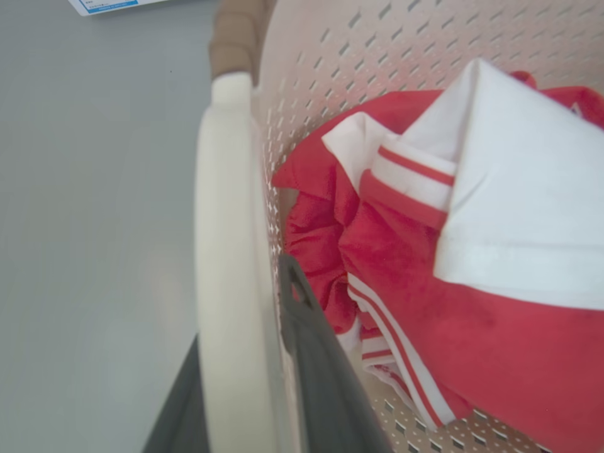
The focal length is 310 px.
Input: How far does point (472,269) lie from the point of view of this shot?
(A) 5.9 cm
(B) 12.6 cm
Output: B
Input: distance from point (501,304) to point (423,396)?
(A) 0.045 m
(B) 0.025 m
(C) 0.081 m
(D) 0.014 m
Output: C
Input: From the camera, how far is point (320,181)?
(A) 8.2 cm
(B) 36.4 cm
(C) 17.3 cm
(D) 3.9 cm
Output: C
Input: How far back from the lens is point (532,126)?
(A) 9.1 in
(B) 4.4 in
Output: B
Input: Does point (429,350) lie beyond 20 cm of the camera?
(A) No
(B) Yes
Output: A
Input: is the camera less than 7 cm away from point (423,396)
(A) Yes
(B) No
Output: B
